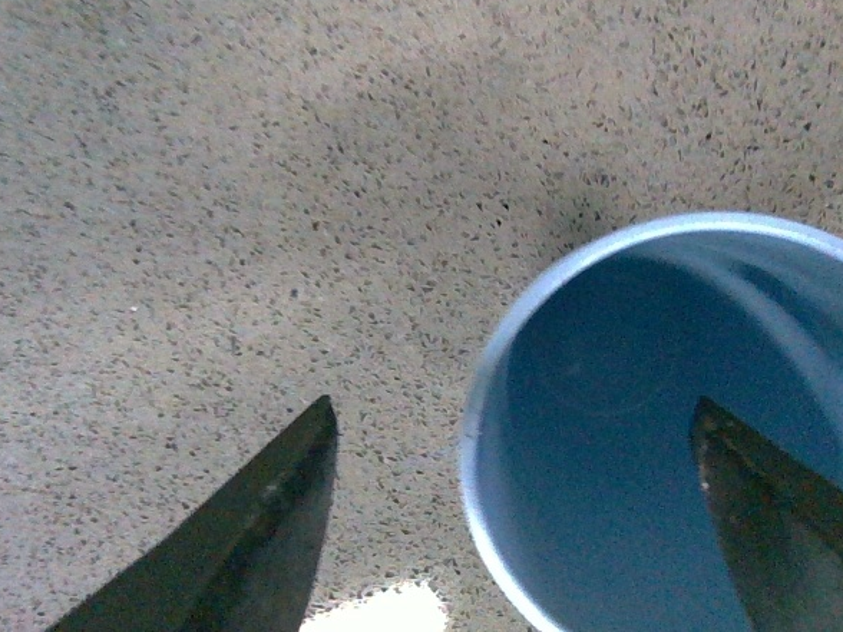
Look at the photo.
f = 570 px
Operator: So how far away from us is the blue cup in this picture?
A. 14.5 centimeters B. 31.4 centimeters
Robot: A
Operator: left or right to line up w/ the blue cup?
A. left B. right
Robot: B
